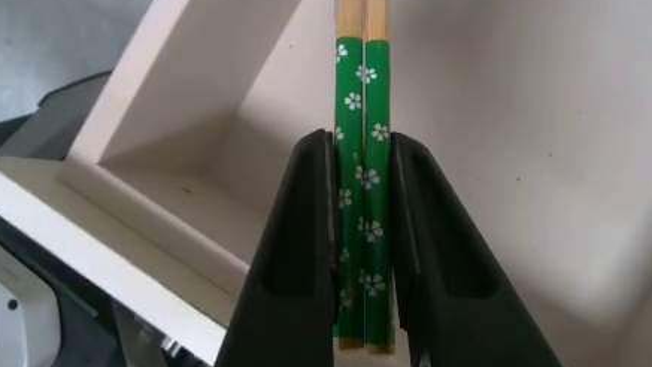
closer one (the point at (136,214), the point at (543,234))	The point at (136,214).
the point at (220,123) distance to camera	0.370 meters.
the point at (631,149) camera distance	0.317 meters.
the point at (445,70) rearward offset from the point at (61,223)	0.124 meters.
